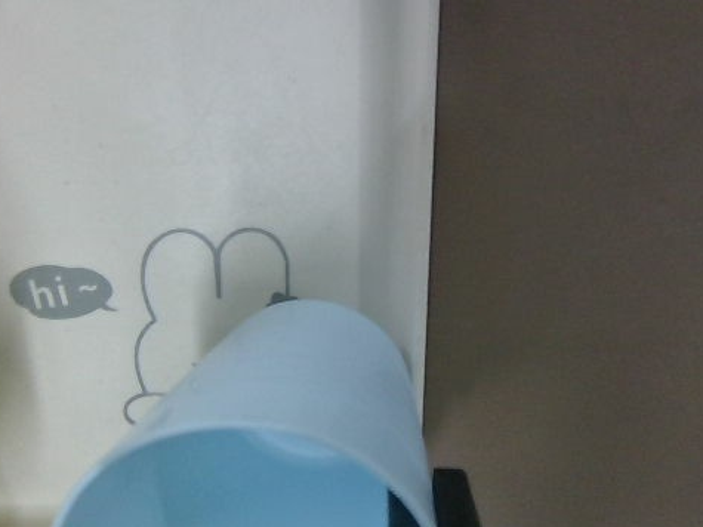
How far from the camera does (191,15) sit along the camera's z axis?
0.176m

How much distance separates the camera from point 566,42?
0.590 ft

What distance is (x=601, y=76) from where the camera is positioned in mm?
182

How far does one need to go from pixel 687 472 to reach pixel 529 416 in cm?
5.8

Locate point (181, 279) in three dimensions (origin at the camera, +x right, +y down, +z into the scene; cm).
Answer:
(-4.8, 0.4, 19.8)

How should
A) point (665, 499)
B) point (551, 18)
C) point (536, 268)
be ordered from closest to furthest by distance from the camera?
point (551, 18) → point (536, 268) → point (665, 499)

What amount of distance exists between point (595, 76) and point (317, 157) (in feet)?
0.257

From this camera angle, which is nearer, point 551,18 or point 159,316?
point 551,18

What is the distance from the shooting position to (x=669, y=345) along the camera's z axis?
0.676 ft

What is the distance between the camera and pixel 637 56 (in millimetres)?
181

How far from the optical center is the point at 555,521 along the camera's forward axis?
0.225m

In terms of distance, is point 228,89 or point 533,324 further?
point 533,324

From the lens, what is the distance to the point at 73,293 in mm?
199

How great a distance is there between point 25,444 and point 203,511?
80mm

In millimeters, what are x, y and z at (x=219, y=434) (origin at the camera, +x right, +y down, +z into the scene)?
(-35, 45, 184)

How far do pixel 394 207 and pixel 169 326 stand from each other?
0.074m

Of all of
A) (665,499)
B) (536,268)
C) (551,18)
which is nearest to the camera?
(551,18)

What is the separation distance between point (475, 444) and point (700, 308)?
0.080m

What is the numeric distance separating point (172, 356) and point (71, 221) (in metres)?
0.048

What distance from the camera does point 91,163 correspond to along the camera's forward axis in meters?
0.188

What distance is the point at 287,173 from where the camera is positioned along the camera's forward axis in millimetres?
189

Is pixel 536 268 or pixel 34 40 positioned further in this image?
pixel 536 268

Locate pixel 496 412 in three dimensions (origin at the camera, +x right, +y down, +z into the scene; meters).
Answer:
(0.045, 0.047, 0.213)
